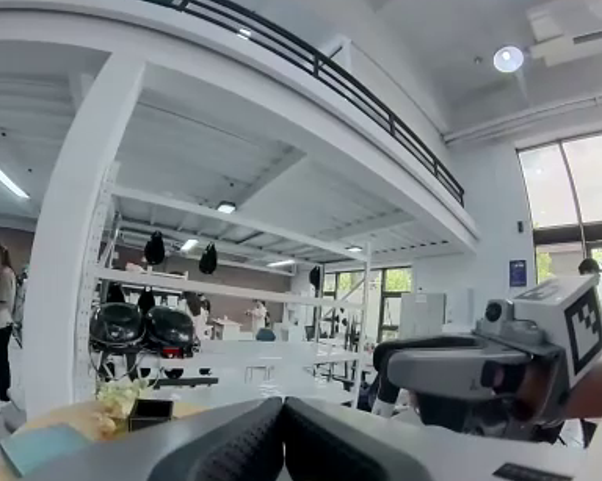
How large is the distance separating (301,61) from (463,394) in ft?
9.30

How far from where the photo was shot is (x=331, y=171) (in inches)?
105.37

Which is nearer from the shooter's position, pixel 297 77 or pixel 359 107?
pixel 297 77

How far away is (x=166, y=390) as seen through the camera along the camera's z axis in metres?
1.43

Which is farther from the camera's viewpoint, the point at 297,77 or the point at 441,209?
the point at 441,209

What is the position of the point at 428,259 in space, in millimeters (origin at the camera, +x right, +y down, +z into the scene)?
(2696, 336, 4732)

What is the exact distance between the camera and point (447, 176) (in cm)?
403.4

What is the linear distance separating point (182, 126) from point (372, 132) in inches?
67.22

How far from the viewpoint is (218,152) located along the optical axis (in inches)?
94.29

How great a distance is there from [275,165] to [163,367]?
221.5 cm

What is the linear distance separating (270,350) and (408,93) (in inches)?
181.25

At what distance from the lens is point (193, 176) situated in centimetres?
283.3

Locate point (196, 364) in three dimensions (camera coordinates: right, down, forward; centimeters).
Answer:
(-55.8, 65.8, 108.2)

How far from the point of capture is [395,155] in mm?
2298

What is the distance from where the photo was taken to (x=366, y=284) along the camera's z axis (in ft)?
6.54

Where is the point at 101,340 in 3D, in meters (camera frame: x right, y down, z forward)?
(-0.948, 0.449, 0.829)

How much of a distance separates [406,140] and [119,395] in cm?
377.4

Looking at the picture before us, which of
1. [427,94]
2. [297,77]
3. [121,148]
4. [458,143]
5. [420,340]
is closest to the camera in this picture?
[420,340]

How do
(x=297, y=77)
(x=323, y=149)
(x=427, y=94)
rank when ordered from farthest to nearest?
(x=427, y=94)
(x=323, y=149)
(x=297, y=77)

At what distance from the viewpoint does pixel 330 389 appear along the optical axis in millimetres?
1873

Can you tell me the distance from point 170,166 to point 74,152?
1.95 meters

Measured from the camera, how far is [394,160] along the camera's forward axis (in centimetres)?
239.4
